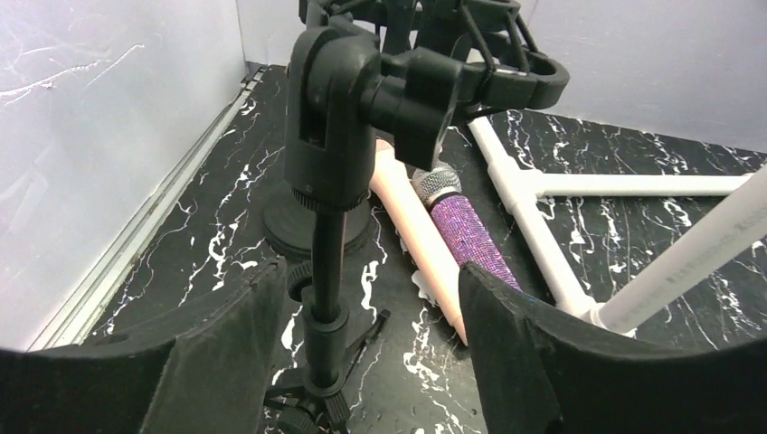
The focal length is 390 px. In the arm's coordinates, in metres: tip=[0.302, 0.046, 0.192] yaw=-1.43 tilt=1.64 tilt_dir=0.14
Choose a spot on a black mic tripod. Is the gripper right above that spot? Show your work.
Black mic tripod: at (347, 99)
Where the gripper would land: (342, 417)
Offset right in the picture ≈ -0.013 m
Offset up in the picture ≈ 0.013 m
Picture right, in the arm's axes = (cos(yaw), sin(yaw)) = (cos(-1.43), sin(-1.43)) = (0.140, -0.990)
Picture up, in the arm's axes = (-sin(yaw), cos(yaw)) = (0.990, 0.140)
Move = offset right × picture right + offset up × picture up = -0.013 × (0.140, -0.990) + 0.013 × (0.990, 0.140) = (0.011, 0.015) m
Goal = tip + move = (0.302, 0.046) + (0.011, 0.015) = (0.313, 0.061) m
Length of the move = √(0.011² + 0.015²) = 0.019 m
Lined up (within 0.02 m)? 0.019 < 0.02, so yes
